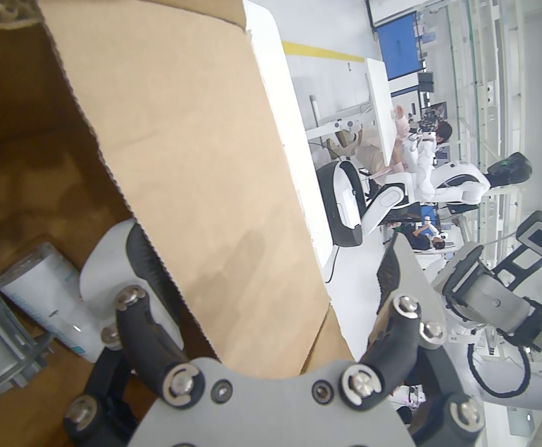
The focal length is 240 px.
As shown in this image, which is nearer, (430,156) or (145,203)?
(145,203)

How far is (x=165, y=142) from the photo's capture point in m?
0.100

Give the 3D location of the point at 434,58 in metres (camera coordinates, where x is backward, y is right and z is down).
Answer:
(-4.959, 3.594, -3.632)

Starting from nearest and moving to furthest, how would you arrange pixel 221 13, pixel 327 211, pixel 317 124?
pixel 221 13, pixel 327 211, pixel 317 124

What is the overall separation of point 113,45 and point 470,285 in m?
0.334

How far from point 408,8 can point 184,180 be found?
21.171 feet

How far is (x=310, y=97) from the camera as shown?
2.191m

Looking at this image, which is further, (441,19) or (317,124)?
(441,19)

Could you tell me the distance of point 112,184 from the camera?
21.7 cm

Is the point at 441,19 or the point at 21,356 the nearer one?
the point at 21,356

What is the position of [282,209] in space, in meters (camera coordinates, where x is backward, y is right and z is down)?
(-0.171, 0.009, -0.010)

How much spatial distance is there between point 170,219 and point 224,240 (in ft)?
0.107

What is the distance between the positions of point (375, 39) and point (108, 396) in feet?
22.214

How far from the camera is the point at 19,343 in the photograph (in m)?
0.132

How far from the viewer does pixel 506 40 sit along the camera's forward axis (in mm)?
4035

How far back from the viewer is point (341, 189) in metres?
1.856

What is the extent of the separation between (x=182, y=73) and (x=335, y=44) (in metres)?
3.671

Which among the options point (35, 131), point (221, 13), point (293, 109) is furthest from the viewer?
point (293, 109)

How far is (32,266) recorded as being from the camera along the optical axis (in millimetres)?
143

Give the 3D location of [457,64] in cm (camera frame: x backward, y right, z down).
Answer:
(-477.7, 400.0, -342.4)

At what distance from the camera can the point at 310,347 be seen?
0.646 feet

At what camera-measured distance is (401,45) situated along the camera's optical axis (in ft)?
15.714

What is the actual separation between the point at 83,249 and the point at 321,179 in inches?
70.98
